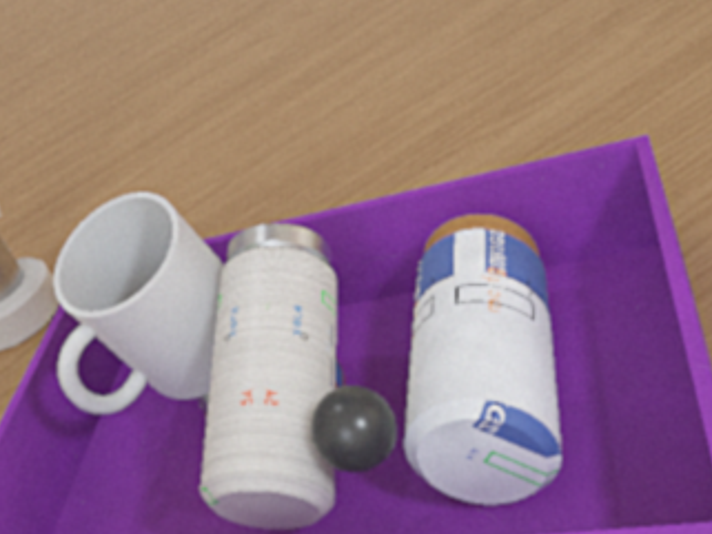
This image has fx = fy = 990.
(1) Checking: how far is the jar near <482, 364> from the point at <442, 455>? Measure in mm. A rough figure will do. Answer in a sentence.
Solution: I get 46 millimetres.
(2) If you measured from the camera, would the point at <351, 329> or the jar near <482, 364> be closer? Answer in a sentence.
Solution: The nearer one is the jar near <482, 364>.
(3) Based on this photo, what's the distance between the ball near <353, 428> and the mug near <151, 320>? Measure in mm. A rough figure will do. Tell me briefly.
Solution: 133 millimetres
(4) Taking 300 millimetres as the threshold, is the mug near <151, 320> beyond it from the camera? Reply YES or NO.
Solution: YES
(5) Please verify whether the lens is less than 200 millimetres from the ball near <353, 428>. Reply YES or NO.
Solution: NO
